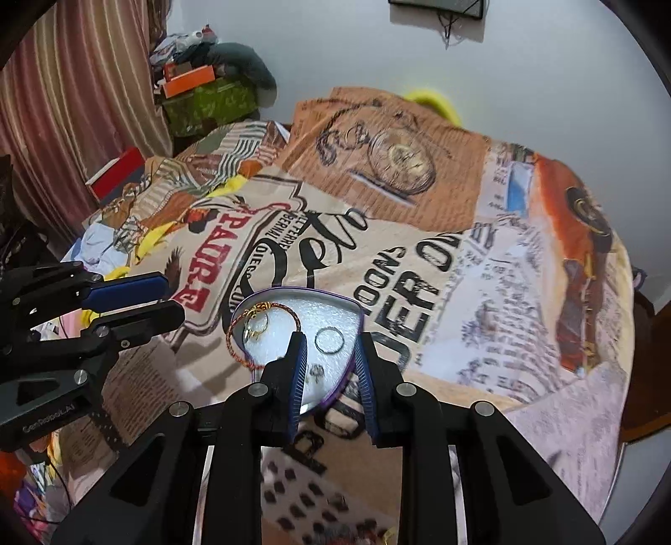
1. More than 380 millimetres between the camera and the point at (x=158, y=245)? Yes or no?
no
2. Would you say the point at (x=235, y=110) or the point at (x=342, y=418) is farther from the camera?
point at (x=235, y=110)
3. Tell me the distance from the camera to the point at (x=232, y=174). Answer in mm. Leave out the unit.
748
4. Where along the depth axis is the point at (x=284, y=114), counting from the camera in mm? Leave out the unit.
1374
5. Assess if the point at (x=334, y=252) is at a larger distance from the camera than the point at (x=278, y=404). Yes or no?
yes
